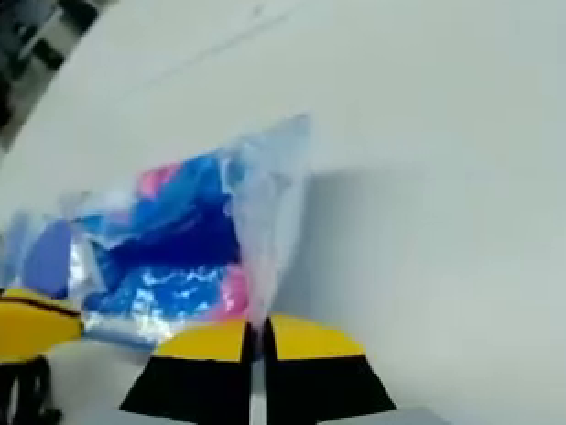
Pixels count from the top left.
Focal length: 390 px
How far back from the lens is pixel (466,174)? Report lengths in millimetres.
148

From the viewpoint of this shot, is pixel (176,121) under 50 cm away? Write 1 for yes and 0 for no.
1

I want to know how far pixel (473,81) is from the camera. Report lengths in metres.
0.165

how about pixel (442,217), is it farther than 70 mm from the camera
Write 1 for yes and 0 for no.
1

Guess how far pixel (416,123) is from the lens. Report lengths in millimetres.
174

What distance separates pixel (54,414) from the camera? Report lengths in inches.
7.8

